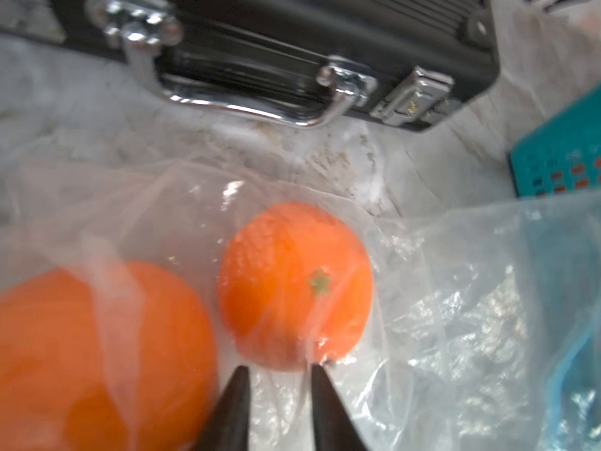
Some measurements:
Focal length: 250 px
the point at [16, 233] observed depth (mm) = 101
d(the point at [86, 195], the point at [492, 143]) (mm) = 317
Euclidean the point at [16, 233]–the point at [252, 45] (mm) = 131
